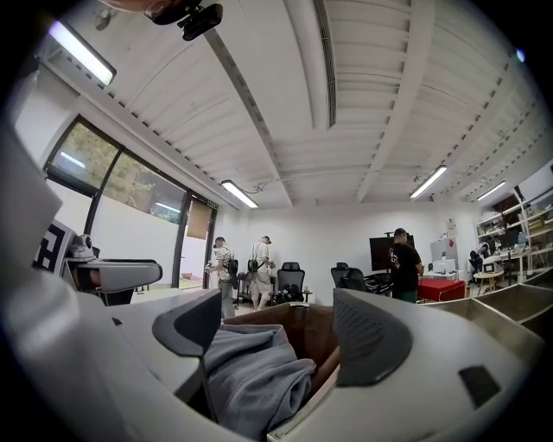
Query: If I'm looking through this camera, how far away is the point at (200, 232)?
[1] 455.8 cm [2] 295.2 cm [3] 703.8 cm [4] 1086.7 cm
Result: 2
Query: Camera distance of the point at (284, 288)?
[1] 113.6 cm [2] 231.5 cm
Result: 2
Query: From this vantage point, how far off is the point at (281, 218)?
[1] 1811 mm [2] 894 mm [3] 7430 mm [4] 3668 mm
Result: 4
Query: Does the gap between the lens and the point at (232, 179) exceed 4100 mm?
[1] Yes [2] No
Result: 2
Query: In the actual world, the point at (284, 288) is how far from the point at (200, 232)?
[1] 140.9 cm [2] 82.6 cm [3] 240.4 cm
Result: 3
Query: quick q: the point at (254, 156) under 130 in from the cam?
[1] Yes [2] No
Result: 1
